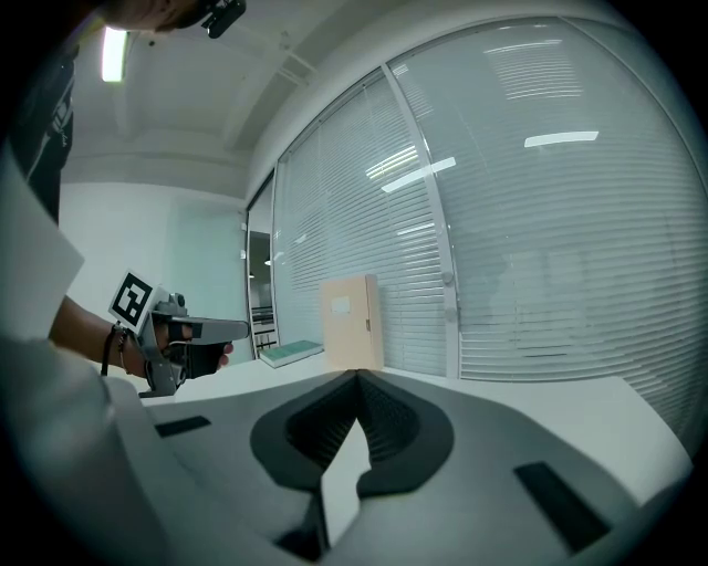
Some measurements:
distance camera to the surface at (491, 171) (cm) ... 32.3
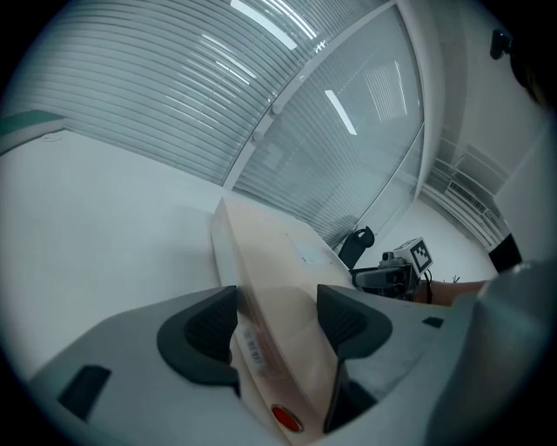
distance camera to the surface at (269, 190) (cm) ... 49.9
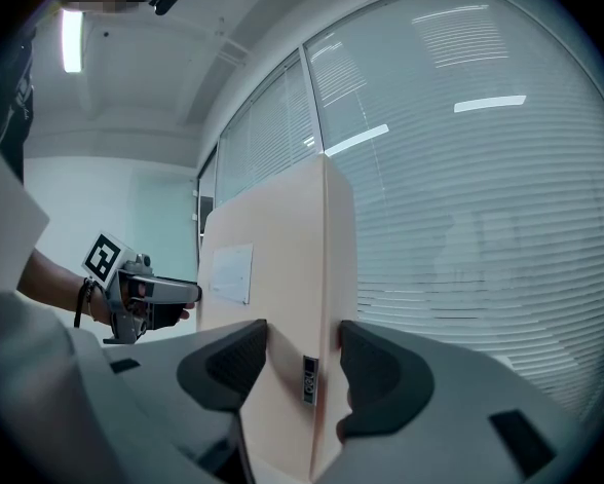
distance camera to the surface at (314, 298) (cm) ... 9.3
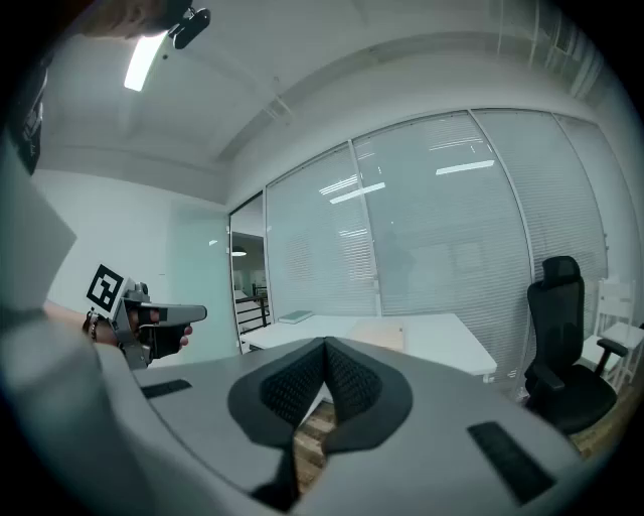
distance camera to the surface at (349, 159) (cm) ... 117.4
